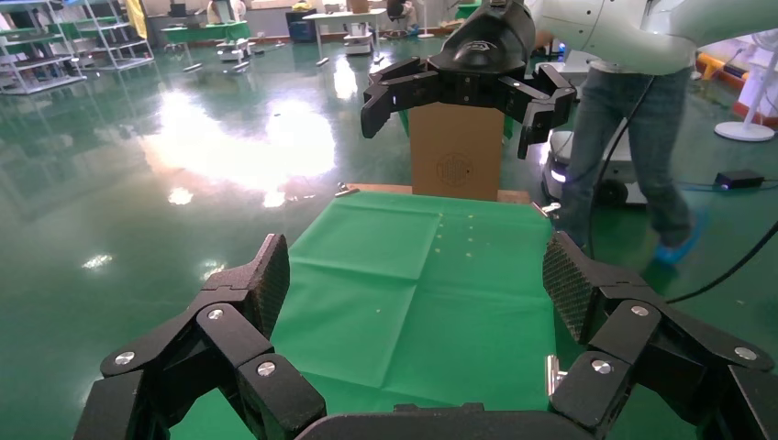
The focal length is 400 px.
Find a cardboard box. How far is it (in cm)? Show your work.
Position in the image: (455, 130)
Edges: (410, 147), (501, 155)
Size in pixels = sqrt((501 - 410)^2 + (155 - 147)^2) = 91 px
Real size: about 42.5 cm
Distance from the camera = focal length * real size / size in pixels = 400 * 42.5 / 91 = 186.8 cm
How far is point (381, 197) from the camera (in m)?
1.13
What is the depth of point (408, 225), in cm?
101.7
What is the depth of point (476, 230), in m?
1.00
